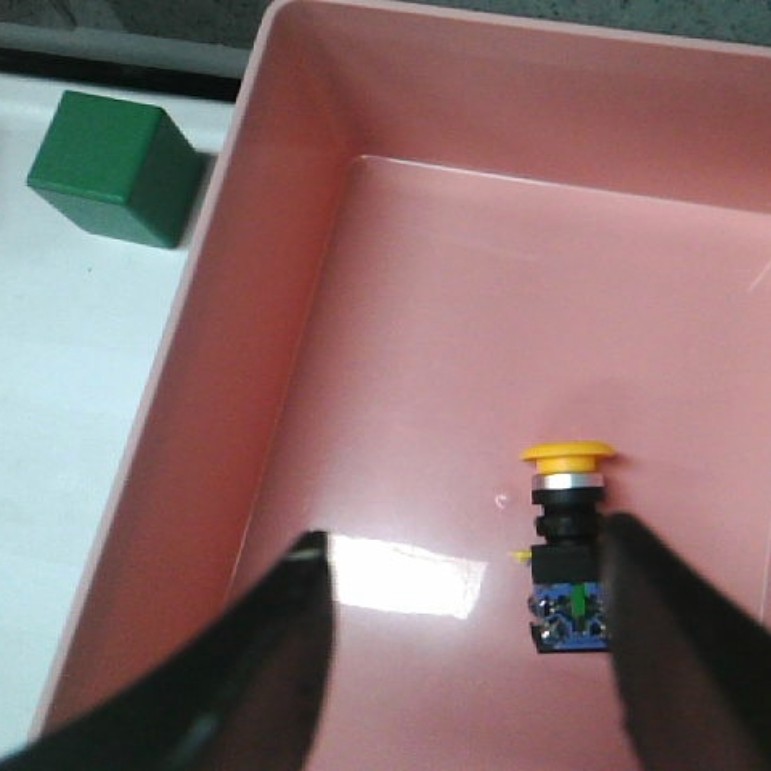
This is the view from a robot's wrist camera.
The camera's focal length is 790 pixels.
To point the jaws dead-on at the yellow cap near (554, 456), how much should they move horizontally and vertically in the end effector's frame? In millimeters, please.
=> right: 32 millimeters / down: 71 millimeters
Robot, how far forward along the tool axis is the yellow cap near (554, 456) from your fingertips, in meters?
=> 0.179 meters
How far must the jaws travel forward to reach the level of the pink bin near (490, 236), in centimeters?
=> 27.1 centimeters
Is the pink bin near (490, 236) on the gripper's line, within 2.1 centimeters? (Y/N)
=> Y
